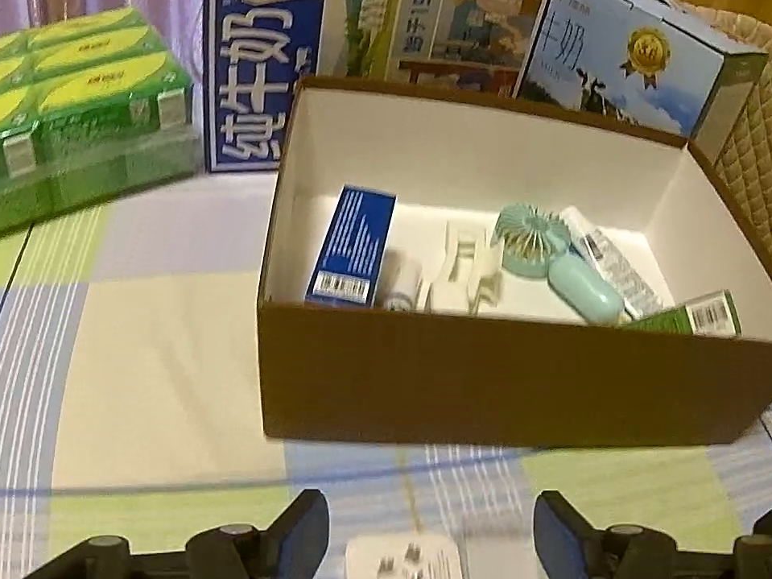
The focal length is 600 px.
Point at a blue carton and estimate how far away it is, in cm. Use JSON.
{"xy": [351, 248], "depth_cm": 37.2}
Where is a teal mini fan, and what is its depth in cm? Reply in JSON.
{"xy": [544, 248], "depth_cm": 47.0}
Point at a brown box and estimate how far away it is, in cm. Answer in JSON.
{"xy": [512, 393], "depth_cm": 33.1}
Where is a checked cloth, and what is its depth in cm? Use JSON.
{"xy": [125, 345], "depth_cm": 36.9}
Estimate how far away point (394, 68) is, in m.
0.460
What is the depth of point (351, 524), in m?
0.328
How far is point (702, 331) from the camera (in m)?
0.328
